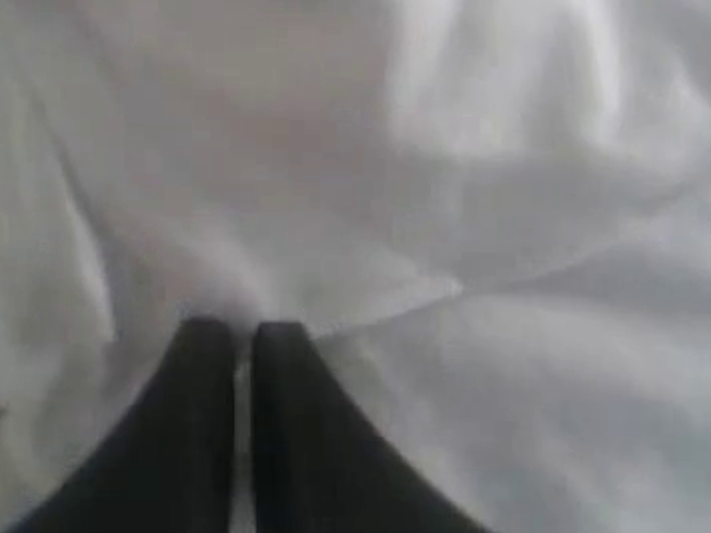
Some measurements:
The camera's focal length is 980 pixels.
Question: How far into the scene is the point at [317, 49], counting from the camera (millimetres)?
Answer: roughly 131 mm

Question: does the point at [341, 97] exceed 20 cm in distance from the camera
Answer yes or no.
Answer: no

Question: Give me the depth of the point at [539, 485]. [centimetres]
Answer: roughly 14 cm

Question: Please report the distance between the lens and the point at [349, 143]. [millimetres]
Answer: roughly 133 mm

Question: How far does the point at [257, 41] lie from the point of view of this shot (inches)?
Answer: roughly 5 in

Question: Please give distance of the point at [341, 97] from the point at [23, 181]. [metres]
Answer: roughly 0.04 m

